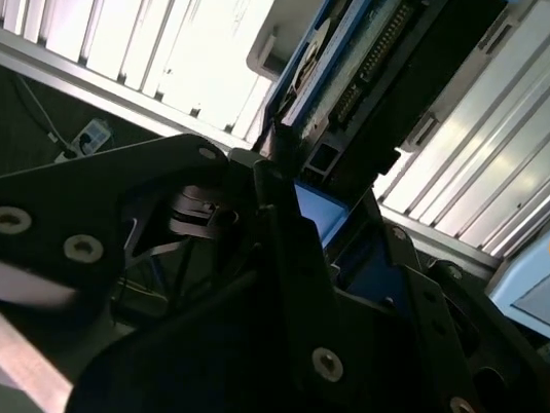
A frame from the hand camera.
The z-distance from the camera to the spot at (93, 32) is 39.0 centimetres.
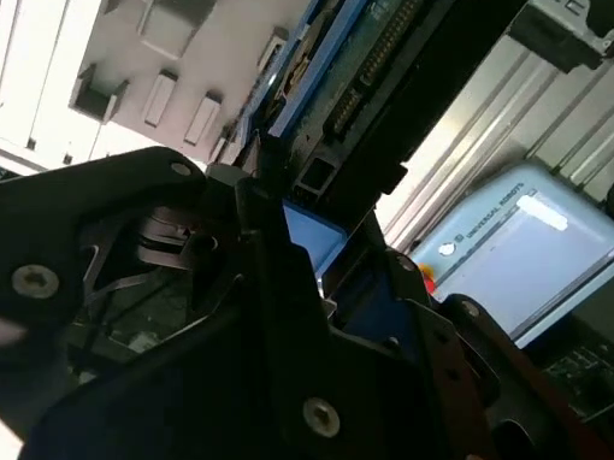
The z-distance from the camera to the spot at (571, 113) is 50.3 centimetres.
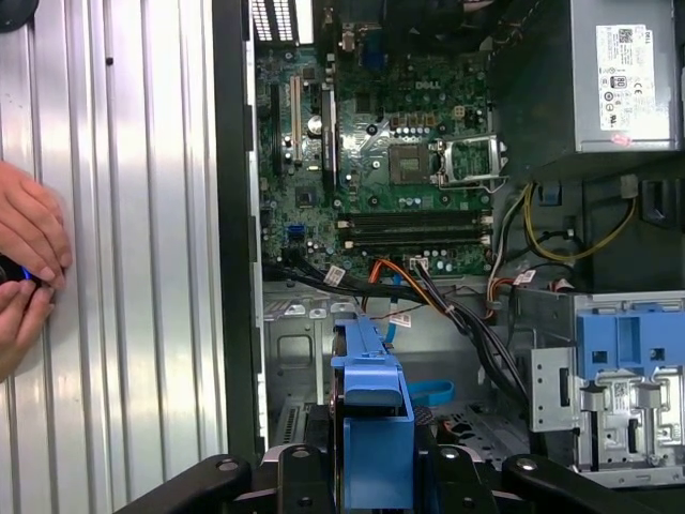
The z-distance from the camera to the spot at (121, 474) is 45.6 centimetres.
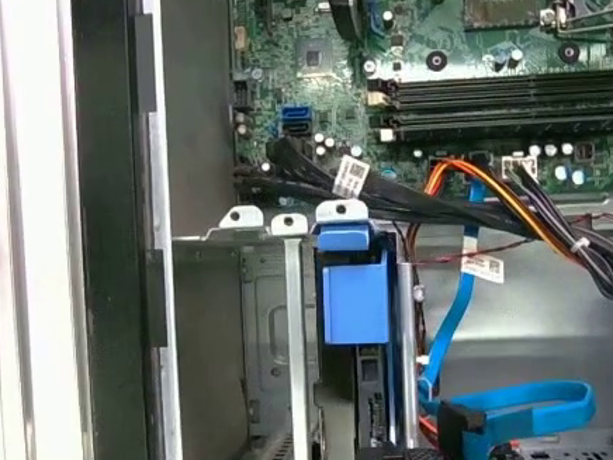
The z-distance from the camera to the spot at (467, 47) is 32.0 centimetres.
